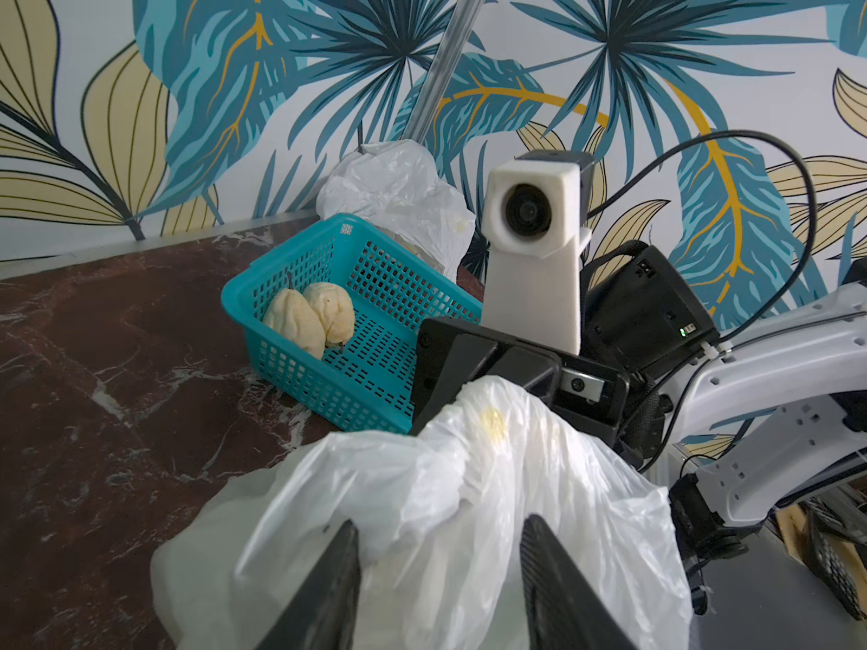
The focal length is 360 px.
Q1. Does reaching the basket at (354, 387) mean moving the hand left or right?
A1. left

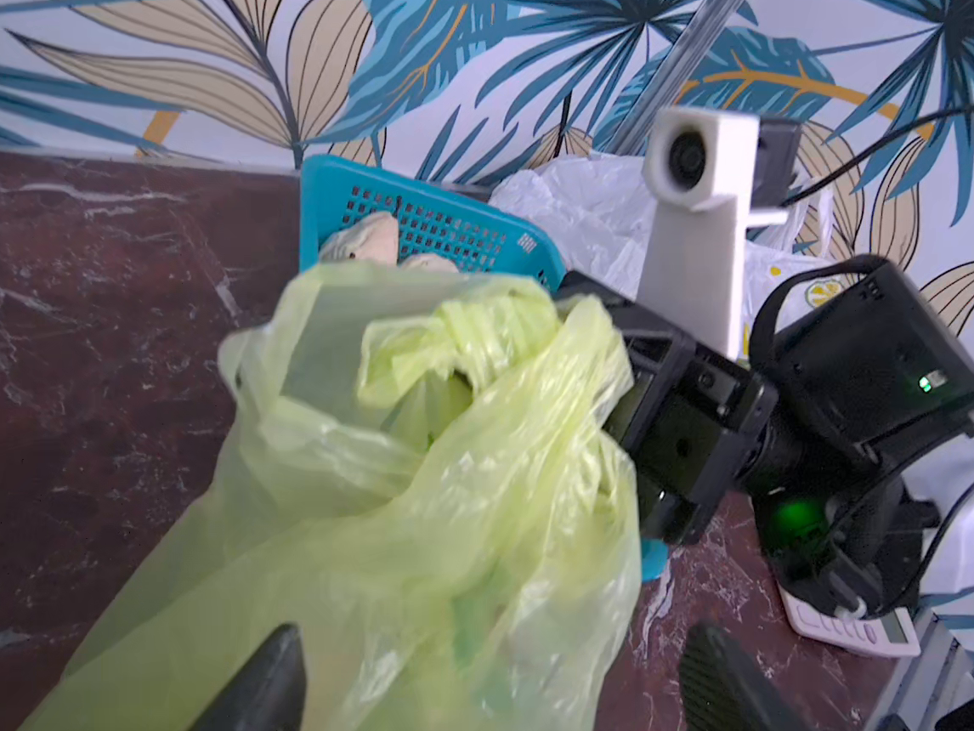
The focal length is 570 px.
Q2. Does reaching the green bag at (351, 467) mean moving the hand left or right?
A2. left

